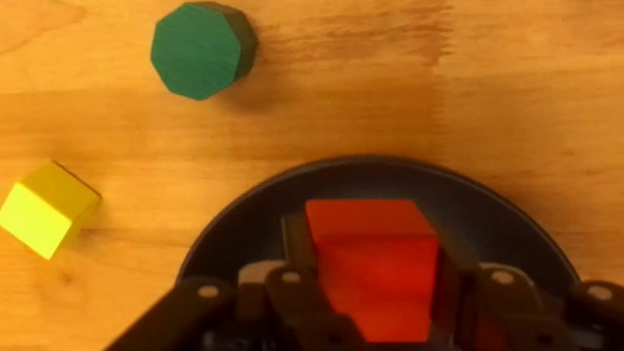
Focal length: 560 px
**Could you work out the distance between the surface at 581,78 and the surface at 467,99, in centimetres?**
About 4.6 centimetres, straight-line.

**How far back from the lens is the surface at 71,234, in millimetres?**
The camera is 282 millimetres from the surface at 71,234.

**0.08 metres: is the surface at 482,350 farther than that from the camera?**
yes

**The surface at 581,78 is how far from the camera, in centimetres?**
Depth: 25.1 centimetres.

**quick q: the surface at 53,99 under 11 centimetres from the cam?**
no

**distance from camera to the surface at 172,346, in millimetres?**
Looks like 99 millimetres.

